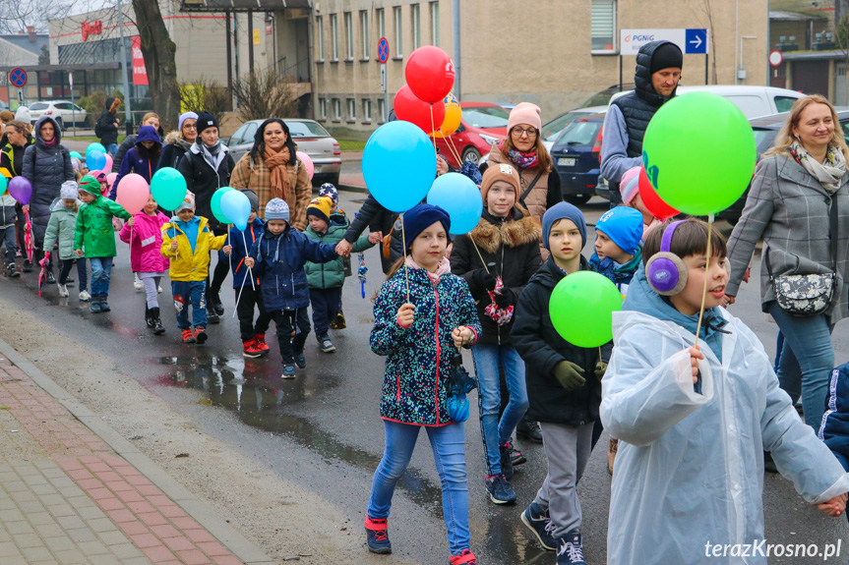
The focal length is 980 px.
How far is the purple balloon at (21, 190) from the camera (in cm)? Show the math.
Edges: (21, 175), (21, 204)
Actual span ≈ 34.7 cm
Span in pixels = 204 - 175 = 29 px
Depth = focal length × actual span / span in pixels = 980 × 34.7 / 29 = 1172.6 cm
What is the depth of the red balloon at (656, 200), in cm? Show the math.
Edges: (641, 167), (679, 213)
Actual span ≈ 31.6 cm
Span in pixels = √((679 - 641)² + (213 - 167)²) = 60 px
Depth = focal length × actual span / span in pixels = 980 × 31.6 / 60 = 516.1 cm
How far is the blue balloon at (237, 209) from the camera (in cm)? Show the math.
Edges: (221, 197), (247, 221)
Actual span ≈ 29.9 cm
Span in pixels = √((247 - 221)² + (221 - 197)²) = 35 px
Depth = focal length × actual span / span in pixels = 980 × 29.9 / 35 = 837.2 cm
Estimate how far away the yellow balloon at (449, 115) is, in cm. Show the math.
Edges: (452, 93), (438, 137)
Actual span ≈ 35.1 cm
Span in pixels = √((452 - 438)² + (137 - 93)²) = 46 px
Depth = focal length × actual span / span in pixels = 980 × 35.1 / 46 = 747.8 cm
